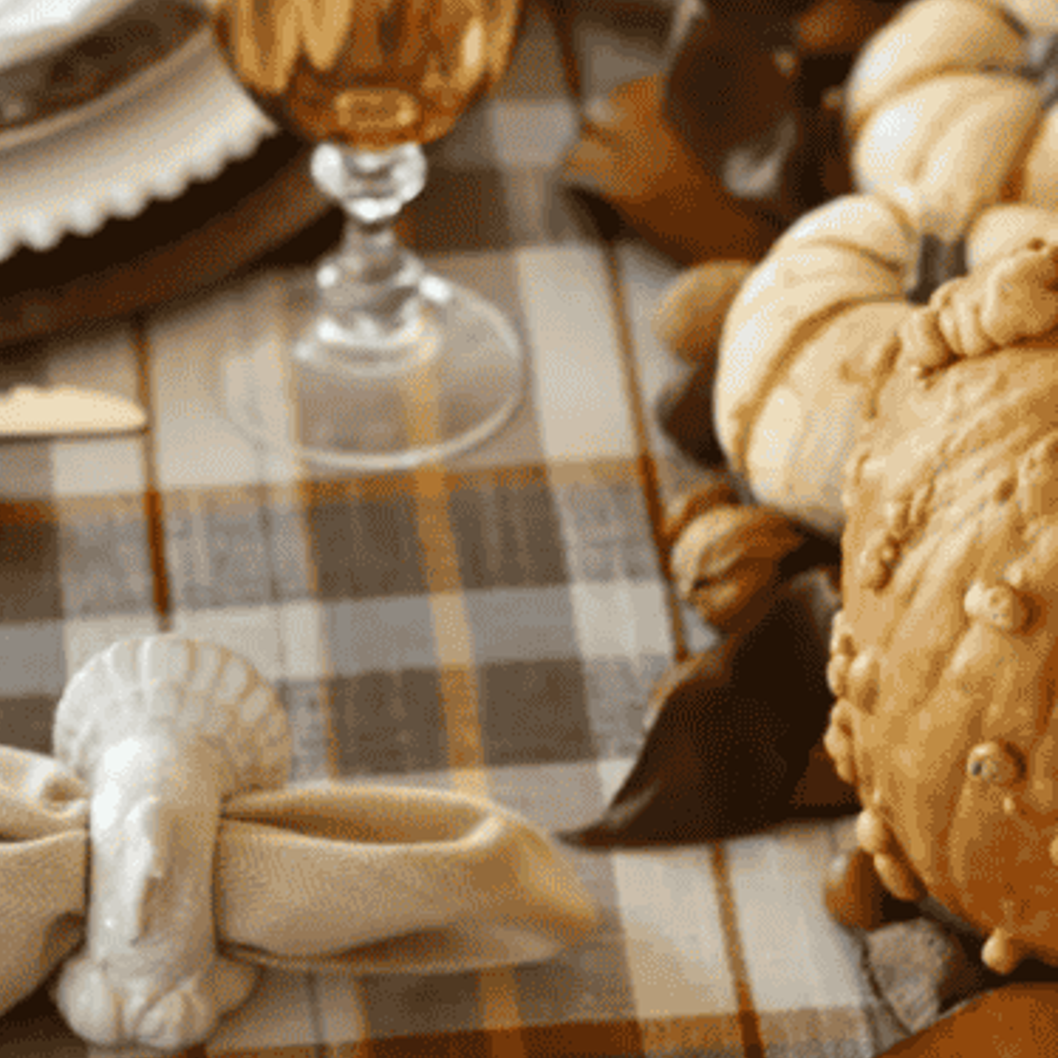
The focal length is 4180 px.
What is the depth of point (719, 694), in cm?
89.7
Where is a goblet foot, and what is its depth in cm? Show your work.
Position in the image: (391, 386)
Endpoints: (230, 417), (524, 357)
Apparent size = √((524 - 230)² + (417 - 357)²) = 300 px
Real size ≈ 7.1 cm
Distance = focal length · real size / apparent size = 4180 · 7.1 / 300 = 98.9 cm
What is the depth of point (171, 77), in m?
1.03
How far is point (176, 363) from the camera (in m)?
1.00
